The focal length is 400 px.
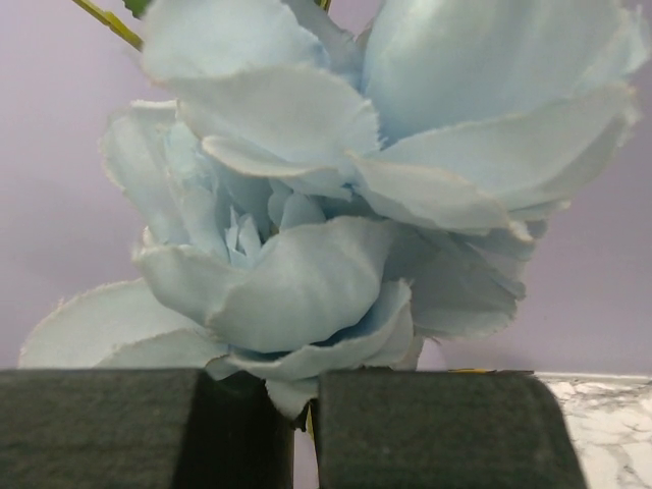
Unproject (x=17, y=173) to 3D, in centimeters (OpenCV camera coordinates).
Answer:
(-57.7, -14.0, 73.0)

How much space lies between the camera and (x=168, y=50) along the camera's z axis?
0.208 ft

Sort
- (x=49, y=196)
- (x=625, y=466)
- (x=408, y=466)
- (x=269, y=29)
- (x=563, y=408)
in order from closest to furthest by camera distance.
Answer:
(x=408, y=466) → (x=269, y=29) → (x=625, y=466) → (x=563, y=408) → (x=49, y=196)

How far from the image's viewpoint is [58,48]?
59.6 cm

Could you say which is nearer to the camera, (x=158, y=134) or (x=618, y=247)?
(x=158, y=134)

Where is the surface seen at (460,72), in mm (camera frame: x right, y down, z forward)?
(22, -29, 65)

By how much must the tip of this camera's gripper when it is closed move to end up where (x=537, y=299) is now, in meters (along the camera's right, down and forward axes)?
(0.368, 0.067, 0.540)

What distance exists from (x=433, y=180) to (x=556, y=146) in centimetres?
2.1

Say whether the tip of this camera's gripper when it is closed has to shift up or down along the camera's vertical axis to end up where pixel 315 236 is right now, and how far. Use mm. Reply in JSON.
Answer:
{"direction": "up", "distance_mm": 21}

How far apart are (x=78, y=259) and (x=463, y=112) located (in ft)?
2.969

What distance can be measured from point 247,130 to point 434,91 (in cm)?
3.2

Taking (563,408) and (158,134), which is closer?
(158,134)

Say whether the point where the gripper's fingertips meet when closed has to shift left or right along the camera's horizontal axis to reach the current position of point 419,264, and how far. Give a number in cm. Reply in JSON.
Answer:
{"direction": "right", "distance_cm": 2.5}

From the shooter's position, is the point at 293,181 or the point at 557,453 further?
the point at 293,181

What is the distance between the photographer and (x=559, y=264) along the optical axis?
25.10 inches

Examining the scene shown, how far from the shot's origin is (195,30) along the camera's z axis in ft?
0.211

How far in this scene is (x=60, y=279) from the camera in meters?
0.840

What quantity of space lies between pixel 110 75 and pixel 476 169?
0.687m

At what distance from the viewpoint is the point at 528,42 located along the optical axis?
63mm

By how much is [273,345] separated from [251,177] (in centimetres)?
3.1

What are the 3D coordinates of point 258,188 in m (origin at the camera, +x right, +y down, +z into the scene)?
(-0.013, -0.011, 0.075)

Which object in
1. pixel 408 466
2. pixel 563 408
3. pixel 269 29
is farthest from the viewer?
pixel 563 408

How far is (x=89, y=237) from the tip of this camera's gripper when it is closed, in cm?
77.2

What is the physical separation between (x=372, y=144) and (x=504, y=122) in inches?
0.84

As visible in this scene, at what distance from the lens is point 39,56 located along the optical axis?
1.998ft

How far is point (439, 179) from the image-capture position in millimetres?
64

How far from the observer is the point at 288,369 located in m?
0.074
